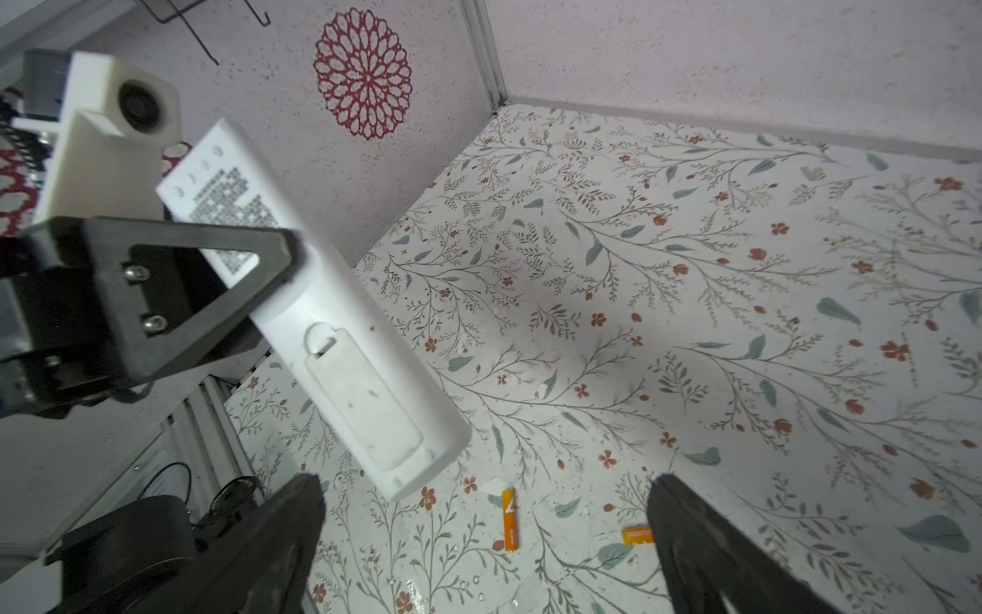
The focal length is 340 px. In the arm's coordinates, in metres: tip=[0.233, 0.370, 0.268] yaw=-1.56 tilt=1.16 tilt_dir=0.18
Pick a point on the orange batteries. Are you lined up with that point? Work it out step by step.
Orange batteries: pixel (510, 518)
Spot straight below the gripper: (597, 553)
Error right in the picture ~ -0.070 m
Error up in the picture ~ 0.026 m
Picture right, in the arm's axes = (cos(yaw), sin(yaw)) = (cos(-1.56), sin(-1.56)) = (0.011, -1.000)
Picture up, in the arm's axes = (-sin(yaw), cos(yaw)) = (1.000, 0.011)
Move = error right * picture right + error up * picture up = -0.070 * (0.011, -1.000) + 0.026 * (1.000, 0.011) = (0.025, 0.070) m
New position = tip + move = (0.233, 0.370) + (0.025, 0.070) = (0.258, 0.440) m
Length of the move = sqrt(0.025**2 + 0.070**2) = 0.074 m
Lined up (within 0.02 m)? 0.074 >= 0.02, so no
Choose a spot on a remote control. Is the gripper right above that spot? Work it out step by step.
Remote control: pixel (361, 382)
Spot straight below the gripper: (597, 553)
Error right in the picture ~ -0.062 m
Error up in the picture ~ 0.048 m
Picture right, in the arm's axes = (cos(yaw), sin(yaw)) = (cos(-1.56), sin(-1.56)) = (0.011, -1.000)
Picture up, in the arm's axes = (-sin(yaw), cos(yaw)) = (1.000, 0.011)
Move = error right * picture right + error up * picture up = -0.062 * (0.011, -1.000) + 0.048 * (1.000, 0.011) = (0.047, 0.063) m
New position = tip + move = (0.233, 0.370) + (0.047, 0.063) = (0.280, 0.433) m
Length of the move = sqrt(0.047**2 + 0.063**2) = 0.079 m
Lined up (within 0.02 m)? 0.079 >= 0.02, so no
